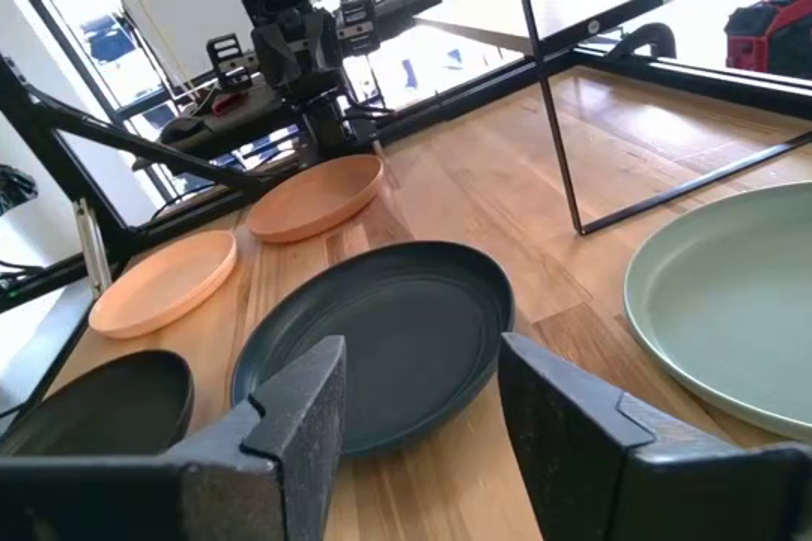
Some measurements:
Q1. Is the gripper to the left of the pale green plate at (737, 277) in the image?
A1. yep

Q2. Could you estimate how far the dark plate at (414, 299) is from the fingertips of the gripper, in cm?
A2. approx. 26.2 centimetres

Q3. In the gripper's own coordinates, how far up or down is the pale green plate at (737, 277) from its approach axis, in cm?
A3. down by 4.7 centimetres

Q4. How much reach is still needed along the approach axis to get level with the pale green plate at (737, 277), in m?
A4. approx. 0.169 metres

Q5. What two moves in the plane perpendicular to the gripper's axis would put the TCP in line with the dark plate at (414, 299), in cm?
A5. right by 1.7 centimetres, then down by 9.5 centimetres

